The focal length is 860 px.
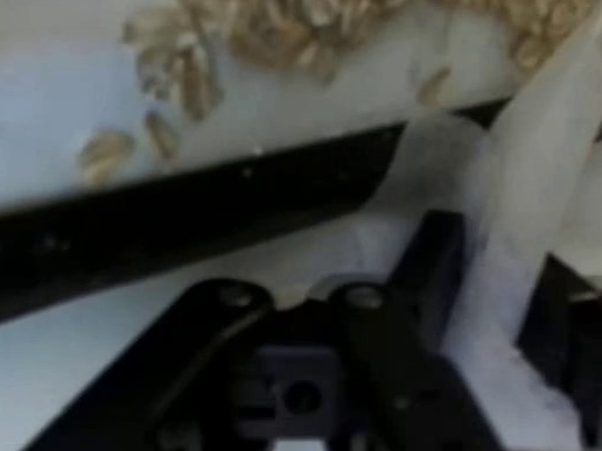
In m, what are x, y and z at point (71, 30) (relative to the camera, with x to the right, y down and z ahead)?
(-0.032, -0.027, 0.118)

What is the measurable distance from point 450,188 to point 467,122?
0.013 metres

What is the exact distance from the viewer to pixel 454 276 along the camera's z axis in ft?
0.451

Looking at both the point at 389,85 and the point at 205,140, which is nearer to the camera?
the point at 205,140

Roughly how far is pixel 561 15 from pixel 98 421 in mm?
130

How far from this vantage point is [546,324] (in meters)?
0.131

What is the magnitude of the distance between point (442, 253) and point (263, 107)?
0.039 metres

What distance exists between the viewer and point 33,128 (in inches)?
4.65

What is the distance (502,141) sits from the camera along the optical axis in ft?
0.531

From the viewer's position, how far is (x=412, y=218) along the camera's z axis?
16.6 centimetres

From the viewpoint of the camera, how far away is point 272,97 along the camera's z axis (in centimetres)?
14.1

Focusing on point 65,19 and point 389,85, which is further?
point 389,85

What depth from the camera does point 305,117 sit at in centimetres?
14.7

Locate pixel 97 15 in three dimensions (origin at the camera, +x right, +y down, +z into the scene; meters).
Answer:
(-0.029, -0.030, 0.119)

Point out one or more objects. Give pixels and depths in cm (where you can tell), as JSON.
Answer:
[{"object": "black lip", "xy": [154, 212], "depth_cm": 13.0}, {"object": "thin white sheet", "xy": [557, 107]}]

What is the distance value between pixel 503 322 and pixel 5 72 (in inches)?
3.38

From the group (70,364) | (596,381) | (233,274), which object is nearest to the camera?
(596,381)

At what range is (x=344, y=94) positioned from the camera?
15.1 cm
